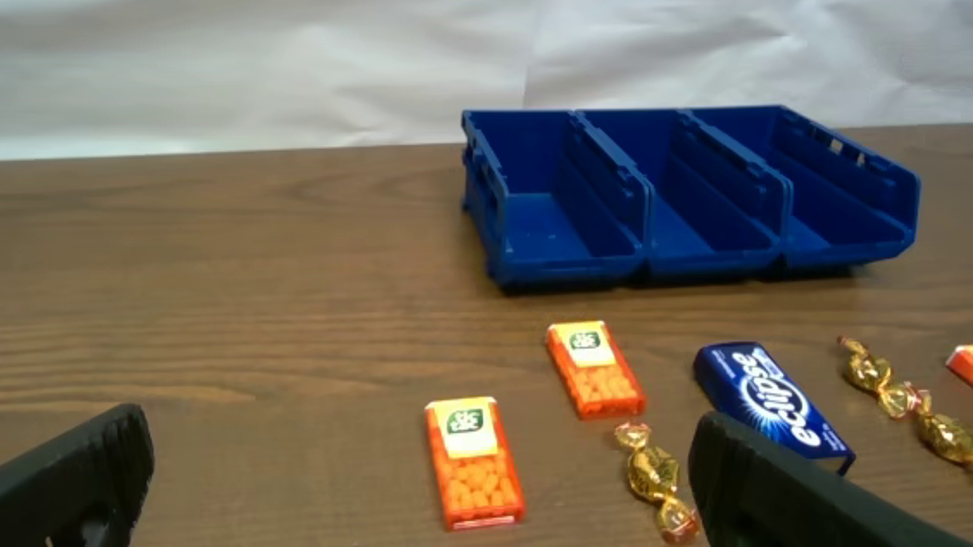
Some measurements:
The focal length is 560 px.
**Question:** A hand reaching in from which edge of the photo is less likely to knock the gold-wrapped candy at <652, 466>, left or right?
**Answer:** left

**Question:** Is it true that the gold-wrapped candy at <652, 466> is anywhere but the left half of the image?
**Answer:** yes

